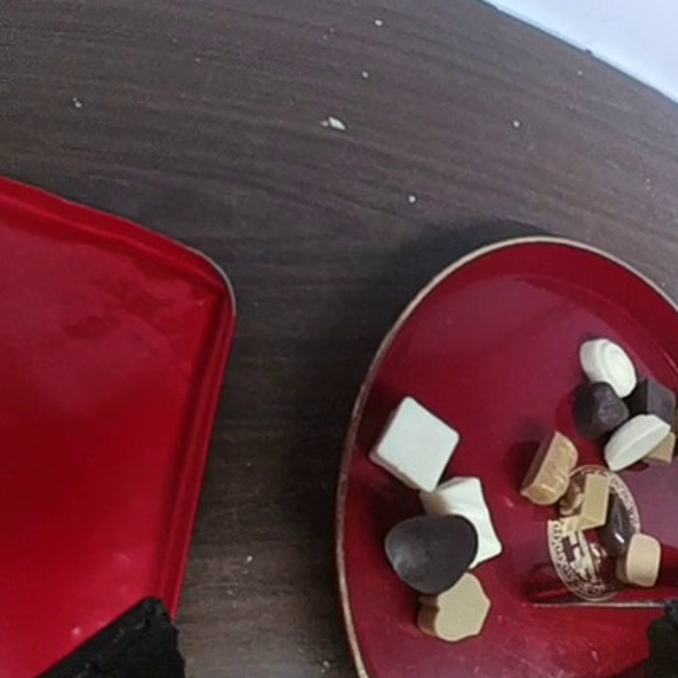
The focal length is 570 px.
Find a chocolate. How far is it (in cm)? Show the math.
Position in the image: (602, 411)
Edges: (584, 384), (609, 430)
Apparent size = √((609 - 584)² + (430 - 384)²) = 52 px
True size ≈ 2.7 cm
Depth = focal length · true size / apparent size = 570 · 2.7 / 52 = 29.6 cm
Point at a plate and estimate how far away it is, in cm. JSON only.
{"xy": [482, 349], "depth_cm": 26.6}
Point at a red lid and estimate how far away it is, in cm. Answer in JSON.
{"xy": [43, 340], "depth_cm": 17.0}
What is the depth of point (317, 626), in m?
0.19
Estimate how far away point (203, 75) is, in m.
0.24
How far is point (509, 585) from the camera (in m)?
0.23
